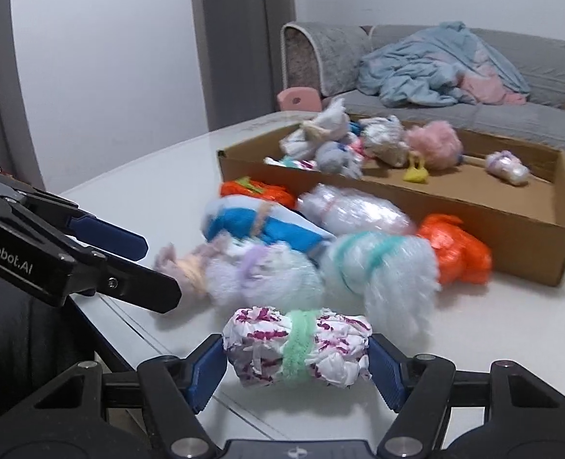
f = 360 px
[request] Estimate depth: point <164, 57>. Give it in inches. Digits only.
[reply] 55.3
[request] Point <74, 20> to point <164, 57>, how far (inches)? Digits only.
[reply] 18.1
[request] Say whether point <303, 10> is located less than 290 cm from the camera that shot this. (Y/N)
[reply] Y
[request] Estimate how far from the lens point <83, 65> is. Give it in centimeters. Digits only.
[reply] 113.1
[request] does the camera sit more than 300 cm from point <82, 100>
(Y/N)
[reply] N
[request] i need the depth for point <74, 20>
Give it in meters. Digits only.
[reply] 1.034
